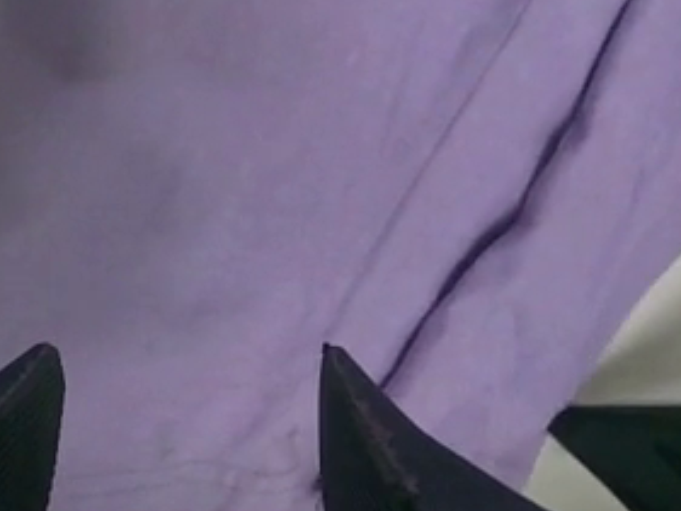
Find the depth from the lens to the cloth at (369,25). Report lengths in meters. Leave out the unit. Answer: 0.197
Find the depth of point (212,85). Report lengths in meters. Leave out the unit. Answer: 0.183
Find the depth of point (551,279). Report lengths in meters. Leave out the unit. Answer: 0.305
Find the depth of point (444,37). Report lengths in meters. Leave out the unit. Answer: 0.212
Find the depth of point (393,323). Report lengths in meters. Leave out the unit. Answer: 0.270
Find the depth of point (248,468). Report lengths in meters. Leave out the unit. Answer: 0.274
